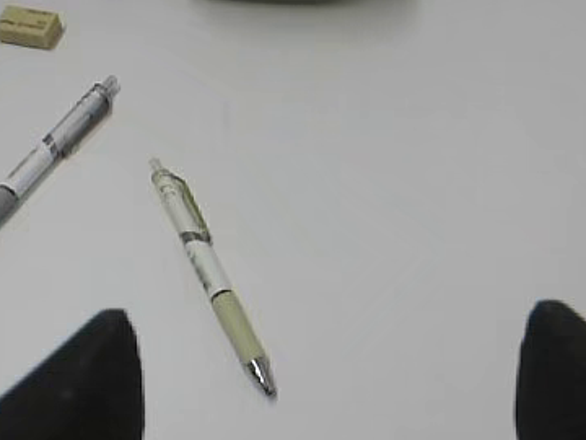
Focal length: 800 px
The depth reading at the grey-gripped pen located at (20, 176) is 42 centimetres.
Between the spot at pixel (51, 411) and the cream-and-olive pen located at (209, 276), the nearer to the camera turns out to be the spot at pixel (51, 411).
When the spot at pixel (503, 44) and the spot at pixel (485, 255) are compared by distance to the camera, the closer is the spot at pixel (485, 255).
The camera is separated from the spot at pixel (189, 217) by 40 centimetres.
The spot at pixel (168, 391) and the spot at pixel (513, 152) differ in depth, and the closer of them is the spot at pixel (168, 391).
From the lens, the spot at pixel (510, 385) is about 36 centimetres away.
